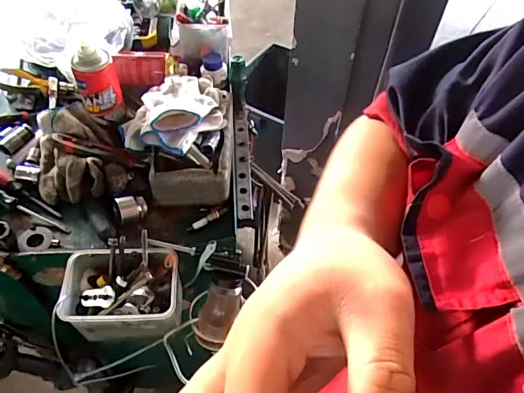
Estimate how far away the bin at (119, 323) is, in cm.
62.6
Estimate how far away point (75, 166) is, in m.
0.682
